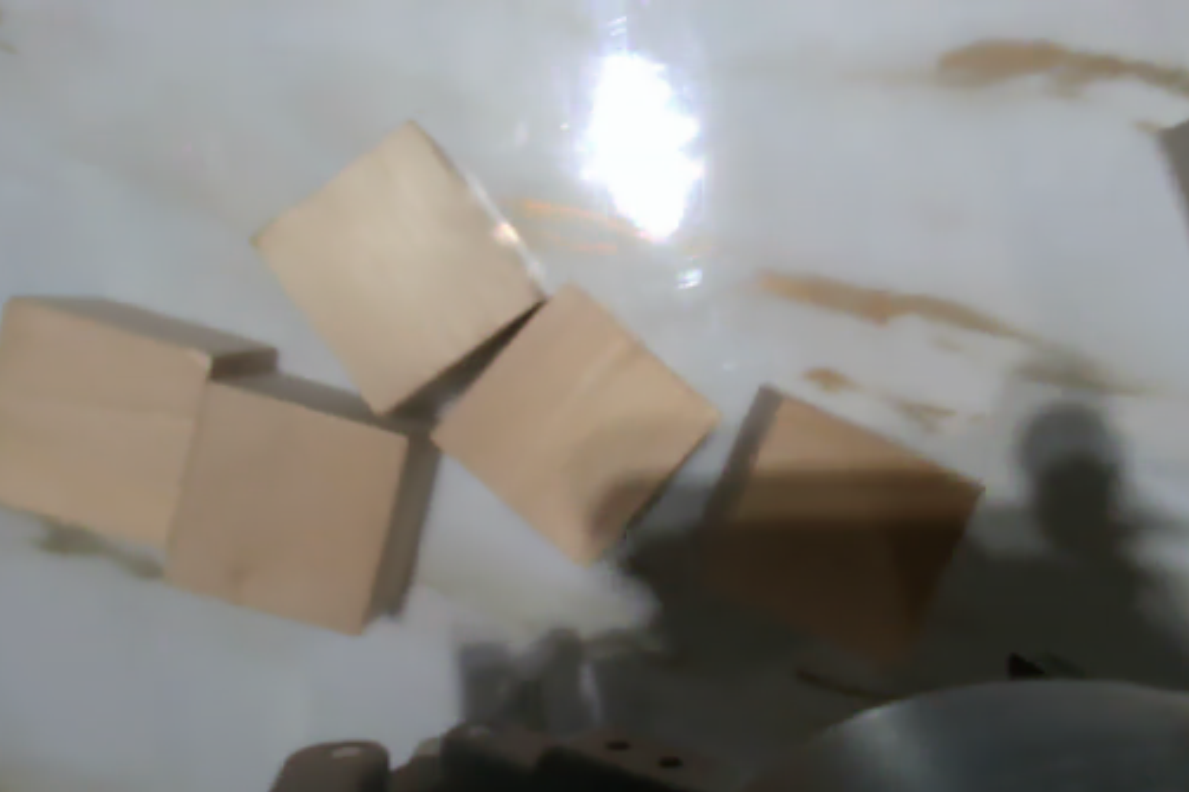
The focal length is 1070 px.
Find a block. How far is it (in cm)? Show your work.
Position in the image: (577, 424)
Endpoints: (507, 502), (644, 348)
Size in the image = √((644 − 507)² + (502 − 348)²) = 206 px
Real size ≈ 4.8 cm
Distance = focal length × real size / size in the image = 1070 × 4.8 / 206 = 24.9 cm
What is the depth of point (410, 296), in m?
0.25
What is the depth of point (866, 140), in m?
0.29
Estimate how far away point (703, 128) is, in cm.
28.8
